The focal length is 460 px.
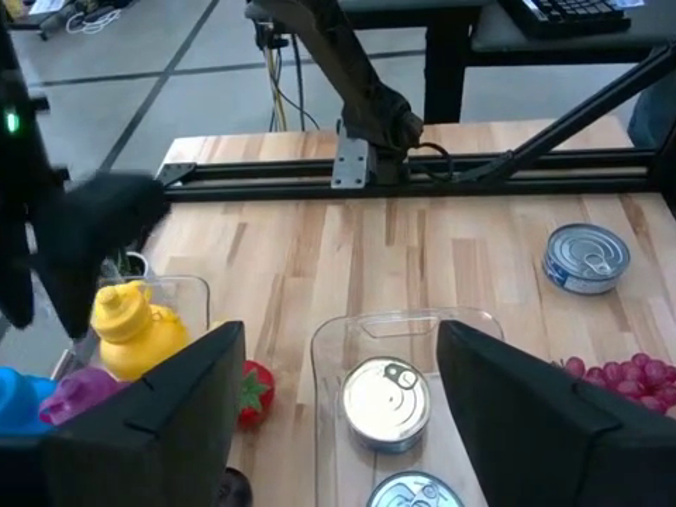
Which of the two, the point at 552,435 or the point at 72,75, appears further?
the point at 72,75

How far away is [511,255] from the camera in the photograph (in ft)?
1.953

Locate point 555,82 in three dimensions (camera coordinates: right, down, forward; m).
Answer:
(1.041, -0.824, 2.277)

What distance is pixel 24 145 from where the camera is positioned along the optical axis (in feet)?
0.759

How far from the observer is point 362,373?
0.453 meters

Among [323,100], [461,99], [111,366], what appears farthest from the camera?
[323,100]

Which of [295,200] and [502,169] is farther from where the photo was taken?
[295,200]

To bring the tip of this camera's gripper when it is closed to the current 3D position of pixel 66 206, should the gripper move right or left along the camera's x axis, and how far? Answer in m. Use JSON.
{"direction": "left", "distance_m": 0.137}

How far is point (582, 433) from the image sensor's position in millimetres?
63

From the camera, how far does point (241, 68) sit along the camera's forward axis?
3021 mm

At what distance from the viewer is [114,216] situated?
21.8 centimetres

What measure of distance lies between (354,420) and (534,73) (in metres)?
2.391

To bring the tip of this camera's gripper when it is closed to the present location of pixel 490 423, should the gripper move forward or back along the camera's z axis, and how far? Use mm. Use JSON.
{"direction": "back", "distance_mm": 24}

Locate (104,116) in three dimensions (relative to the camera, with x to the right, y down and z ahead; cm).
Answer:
(-150.0, -88.3, 281.4)

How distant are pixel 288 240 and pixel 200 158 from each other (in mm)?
277

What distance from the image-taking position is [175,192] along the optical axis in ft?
2.390

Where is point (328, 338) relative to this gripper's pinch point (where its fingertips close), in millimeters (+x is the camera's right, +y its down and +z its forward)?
(-13, 80, 427)

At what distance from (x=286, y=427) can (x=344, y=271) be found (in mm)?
217

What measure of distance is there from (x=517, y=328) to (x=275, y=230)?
347 mm

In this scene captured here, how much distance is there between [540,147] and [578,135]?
165mm

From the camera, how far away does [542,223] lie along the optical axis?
0.627 m

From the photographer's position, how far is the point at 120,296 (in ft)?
1.186

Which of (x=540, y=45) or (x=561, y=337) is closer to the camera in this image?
(x=561, y=337)

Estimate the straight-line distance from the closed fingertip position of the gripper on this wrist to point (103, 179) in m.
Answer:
0.191

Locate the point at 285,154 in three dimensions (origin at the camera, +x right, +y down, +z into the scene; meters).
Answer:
(-0.093, -0.171, 0.785)

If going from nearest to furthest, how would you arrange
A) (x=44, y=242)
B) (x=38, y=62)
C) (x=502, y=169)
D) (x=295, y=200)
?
(x=44, y=242) < (x=502, y=169) < (x=295, y=200) < (x=38, y=62)

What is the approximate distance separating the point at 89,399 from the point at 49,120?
3.245 meters
